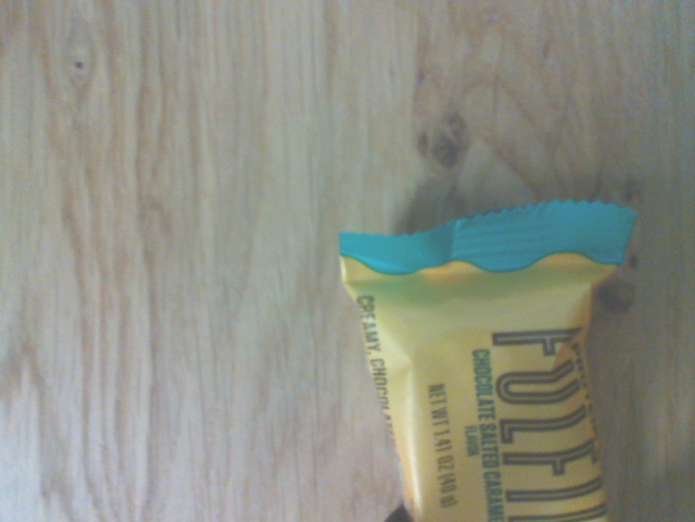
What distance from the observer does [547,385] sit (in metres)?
0.113

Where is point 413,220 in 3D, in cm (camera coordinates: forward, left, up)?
(14.4, -1.4, 0.8)

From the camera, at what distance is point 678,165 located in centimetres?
14.4

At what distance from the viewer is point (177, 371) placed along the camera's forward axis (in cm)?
14.4

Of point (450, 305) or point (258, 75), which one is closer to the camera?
point (450, 305)

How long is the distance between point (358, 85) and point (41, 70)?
68 mm

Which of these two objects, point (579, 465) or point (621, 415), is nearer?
point (579, 465)

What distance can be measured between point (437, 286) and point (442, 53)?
0.055 meters

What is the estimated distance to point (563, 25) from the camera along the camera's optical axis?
14.3 cm

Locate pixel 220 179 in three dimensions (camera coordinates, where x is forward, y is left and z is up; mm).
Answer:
(143, 28, 16)

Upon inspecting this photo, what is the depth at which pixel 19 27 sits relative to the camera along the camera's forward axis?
14.1cm

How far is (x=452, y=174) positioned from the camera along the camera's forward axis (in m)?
0.144

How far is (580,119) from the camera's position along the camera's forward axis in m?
0.144

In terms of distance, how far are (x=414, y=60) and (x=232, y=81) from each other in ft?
0.129

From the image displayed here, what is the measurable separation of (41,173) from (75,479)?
6.6 cm

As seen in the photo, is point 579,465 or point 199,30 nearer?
point 579,465

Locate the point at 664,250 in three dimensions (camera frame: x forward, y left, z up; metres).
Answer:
(0.145, -0.069, 0.001)

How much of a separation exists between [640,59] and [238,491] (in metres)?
0.128

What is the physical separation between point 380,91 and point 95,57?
0.201ft

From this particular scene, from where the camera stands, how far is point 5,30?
14.1cm

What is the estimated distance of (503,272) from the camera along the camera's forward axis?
0.119m
